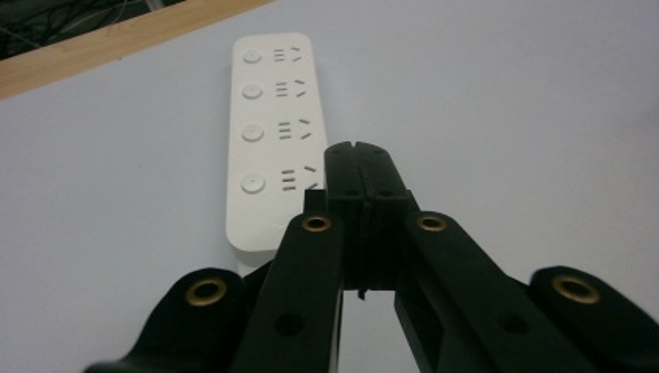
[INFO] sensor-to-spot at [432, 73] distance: 32.0 centimetres.
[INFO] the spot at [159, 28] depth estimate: 38.4 centimetres.
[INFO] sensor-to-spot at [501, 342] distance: 4.8 centimetres.
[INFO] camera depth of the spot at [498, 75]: 31.8 centimetres.
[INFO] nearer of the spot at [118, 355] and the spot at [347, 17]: The spot at [118, 355].
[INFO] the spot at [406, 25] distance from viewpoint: 36.3 centimetres.
